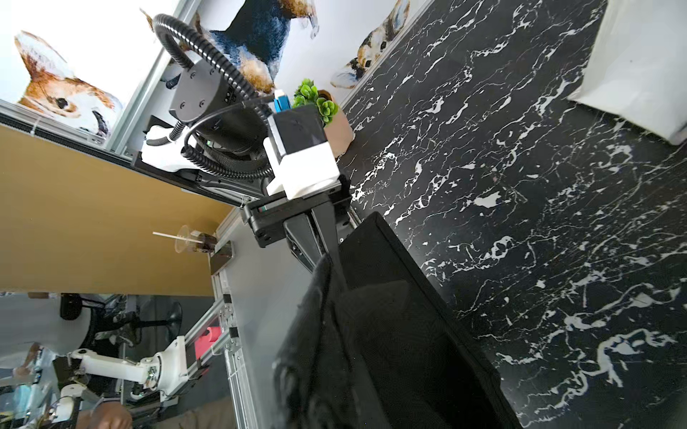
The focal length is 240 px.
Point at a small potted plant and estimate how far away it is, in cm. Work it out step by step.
Position in the image: (340, 134)
Edges: (299, 86), (349, 145)
Span in pixels = √((349 − 299)² + (145 − 86)²) = 77 px
Actual span ≈ 18.3 cm
Depth = focal length × actual span ÷ span in pixels = 240 × 18.3 ÷ 77 = 57.0 cm
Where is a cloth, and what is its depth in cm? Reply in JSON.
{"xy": [211, 412], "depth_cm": 80.1}
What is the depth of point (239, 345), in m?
0.738
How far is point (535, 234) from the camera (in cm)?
38.9
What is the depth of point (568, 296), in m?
0.350
